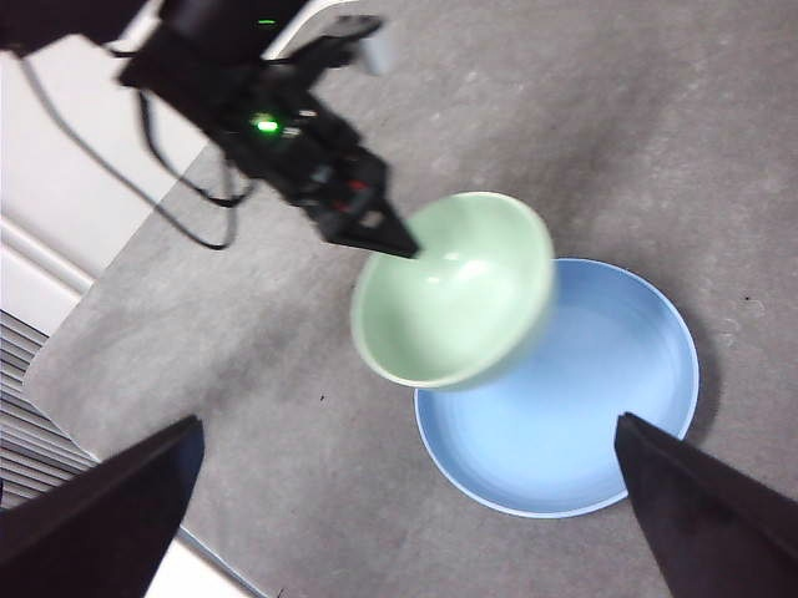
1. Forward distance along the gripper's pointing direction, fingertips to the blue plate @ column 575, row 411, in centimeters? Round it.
Approx. 23 cm.
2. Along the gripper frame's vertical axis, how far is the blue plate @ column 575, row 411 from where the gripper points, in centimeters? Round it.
Down: 15 cm.
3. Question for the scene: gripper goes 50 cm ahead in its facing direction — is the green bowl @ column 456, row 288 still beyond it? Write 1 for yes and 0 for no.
0
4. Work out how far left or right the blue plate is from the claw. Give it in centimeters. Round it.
Right: 12 cm.
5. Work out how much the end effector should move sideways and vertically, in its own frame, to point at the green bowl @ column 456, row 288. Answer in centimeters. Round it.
Right: 4 cm, down: 7 cm.
